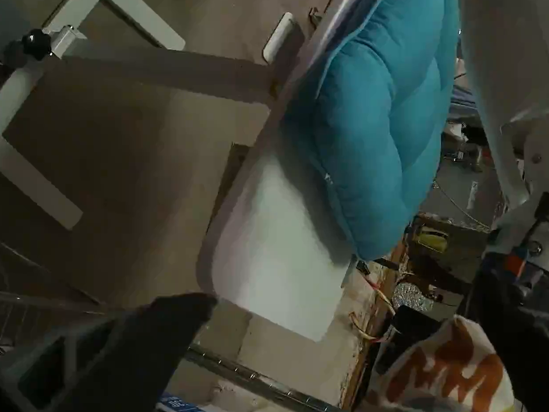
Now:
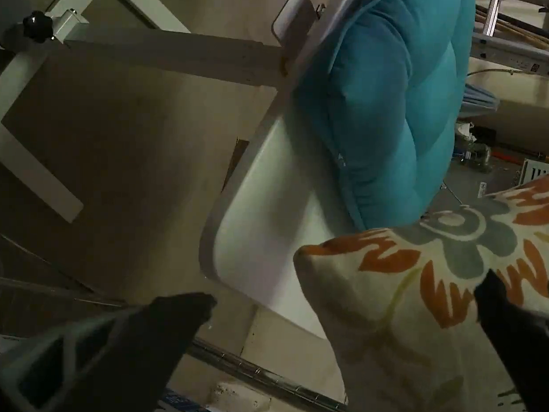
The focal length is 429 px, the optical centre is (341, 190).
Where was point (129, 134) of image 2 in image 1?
[126, 142]
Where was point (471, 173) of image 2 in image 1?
[462, 173]
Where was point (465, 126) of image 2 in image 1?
[457, 127]
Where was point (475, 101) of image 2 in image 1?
[465, 103]
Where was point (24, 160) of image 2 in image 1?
[25, 171]
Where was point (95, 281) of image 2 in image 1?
[95, 286]
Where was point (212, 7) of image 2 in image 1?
[206, 15]
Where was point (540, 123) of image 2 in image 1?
hidden
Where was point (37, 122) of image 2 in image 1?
[37, 134]
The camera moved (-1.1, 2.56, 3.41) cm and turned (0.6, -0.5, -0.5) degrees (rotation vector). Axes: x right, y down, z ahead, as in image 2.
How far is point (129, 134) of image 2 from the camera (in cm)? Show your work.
In image 1: (126, 142)
Lens distortion: too large to triangulate
Depth: about 115.8 cm
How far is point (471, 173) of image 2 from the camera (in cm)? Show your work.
In image 1: (462, 173)
Lens distortion: small
With the camera's turn undone = (462, 173) rotated by (-0.6, 0.5, 0.5) degrees = (466, 179)
Parallax in y = 179 - 173 = 6 px, too small to triangulate
Depth: about 218.5 cm
